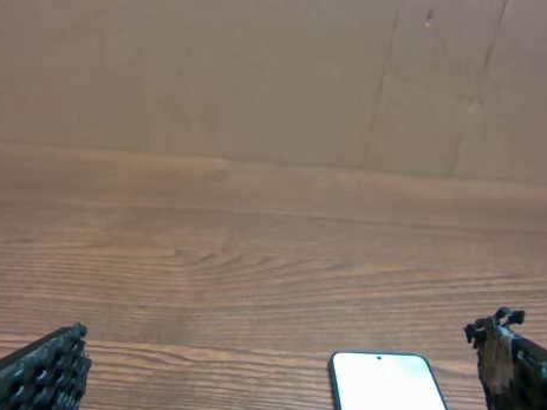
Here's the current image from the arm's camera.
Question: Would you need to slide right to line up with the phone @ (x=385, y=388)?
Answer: yes

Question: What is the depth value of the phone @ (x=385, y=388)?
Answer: 27.0 centimeters

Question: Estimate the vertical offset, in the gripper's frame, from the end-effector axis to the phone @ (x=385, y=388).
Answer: 15.7 centimeters down

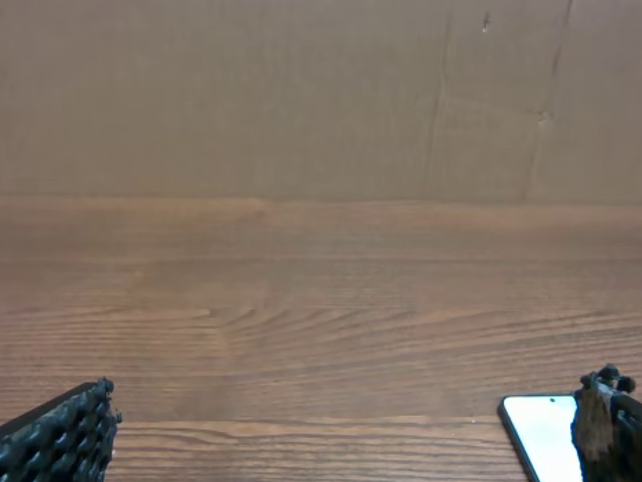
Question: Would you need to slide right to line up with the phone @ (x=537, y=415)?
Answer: yes

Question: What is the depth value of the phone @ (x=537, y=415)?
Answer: 30.2 centimeters

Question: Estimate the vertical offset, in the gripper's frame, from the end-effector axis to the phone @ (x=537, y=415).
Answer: 16.1 centimeters down

